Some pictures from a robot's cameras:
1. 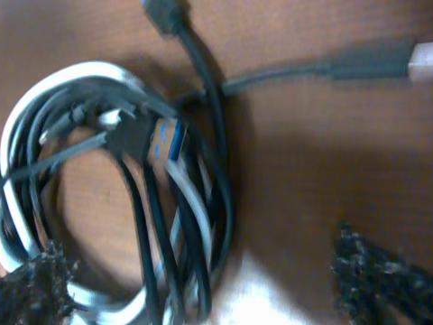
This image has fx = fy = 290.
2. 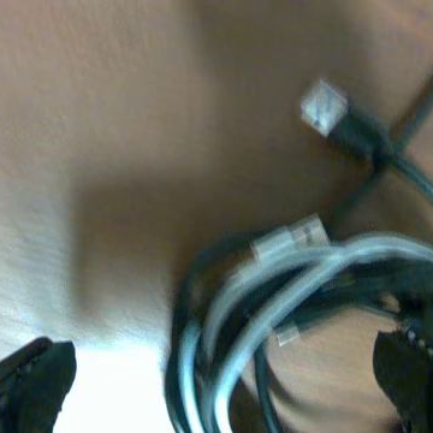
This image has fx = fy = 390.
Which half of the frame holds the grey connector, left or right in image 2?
right

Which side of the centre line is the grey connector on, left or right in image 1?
right

